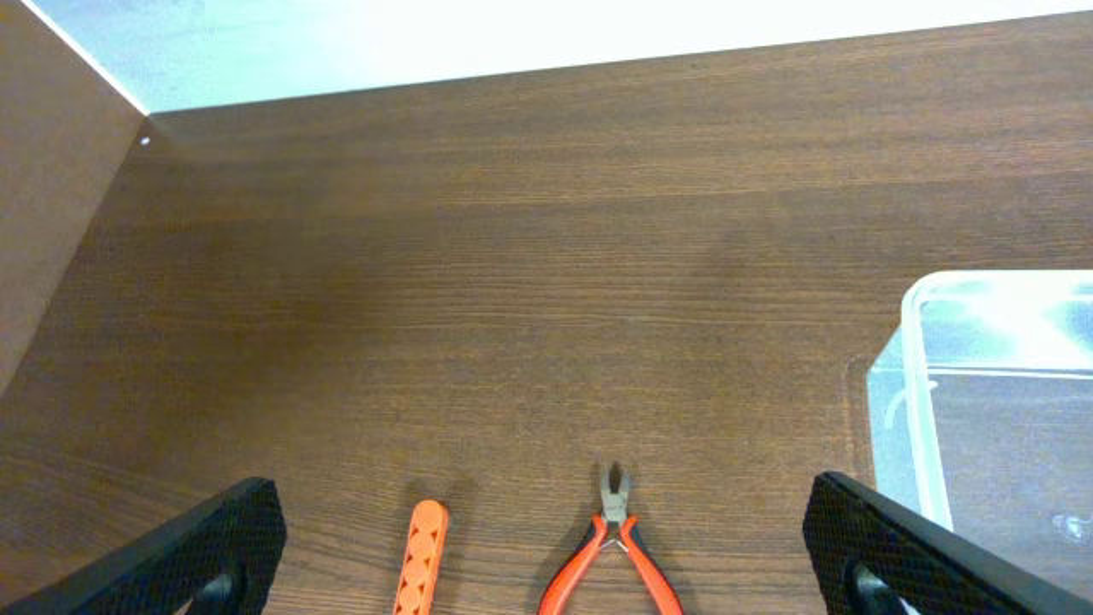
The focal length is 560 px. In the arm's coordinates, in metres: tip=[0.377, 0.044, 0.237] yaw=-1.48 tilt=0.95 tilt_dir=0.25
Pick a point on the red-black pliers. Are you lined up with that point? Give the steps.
Red-black pliers: pixel (608, 521)
Spot straight below the gripper: (636, 567)
Gap right in the image: about -0.015 m
Gap up in the image: about 0.024 m
Image right, in the arm's axes = (cos(yaw), sin(yaw)) = (cos(-1.48), sin(-1.48)) = (0.091, -0.996)
Image up, in the arm's axes = (-sin(yaw), cos(yaw)) = (0.996, 0.091)
Move = gap right * image right + gap up * image up = -0.015 * (0.091, -0.996) + 0.024 * (0.996, 0.091) = (0.023, 0.017) m
Goal = tip + move = (0.377, 0.044) + (0.023, 0.017) = (0.400, 0.061) m
Length of the move = sqrt(0.023^2 + 0.017^2) = 0.029 m
Lined up (within 0.02 m)? 0.029 >= 0.02, so no
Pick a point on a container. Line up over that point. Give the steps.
Container: pixel (981, 374)
Spot straight below the gripper: (636, 567)
Gap right in the image: about 0.203 m
Gap up in the image: about 0.100 m
Image right, in the arm's axes = (cos(yaw), sin(yaw)) = (cos(-1.48), sin(-1.48)) = (0.091, -0.996)
Image up, in the arm's axes = (-sin(yaw), cos(yaw)) = (0.996, 0.091)
Move = gap right * image right + gap up * image up = 0.203 * (0.091, -0.996) + 0.100 * (0.996, 0.091) = (0.118, -0.193) m
Goal = tip + move = (0.377, 0.044) + (0.118, -0.193) = (0.495, -0.149) m
Length of the move = sqrt(0.118^2 + (-0.193)^2) = 0.226 m
Lined up already (within 0.02 m)? 0.226 >= 0.02, so no
